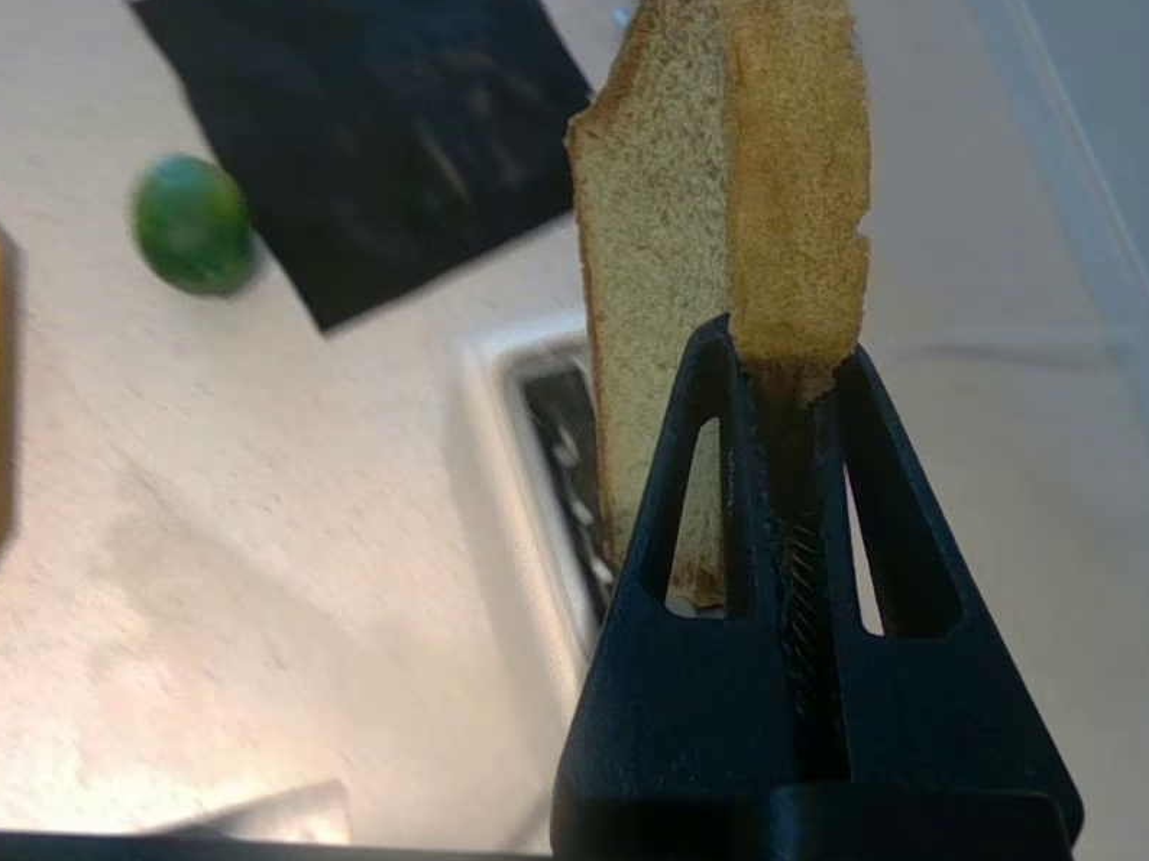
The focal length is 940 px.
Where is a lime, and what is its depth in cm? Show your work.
Pixel: (191, 227)
Edges: (181, 154), (201, 292)
Size in pixels = √((201 - 181)² + (292 - 154)²) = 139 px
True size ≈ 7.7 cm
Distance from the camera = focal length × true size / size in pixels = 940 × 7.7 / 139 = 52.1 cm
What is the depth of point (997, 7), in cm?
75.7
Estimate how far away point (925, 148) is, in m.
0.70
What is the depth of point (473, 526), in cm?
53.3
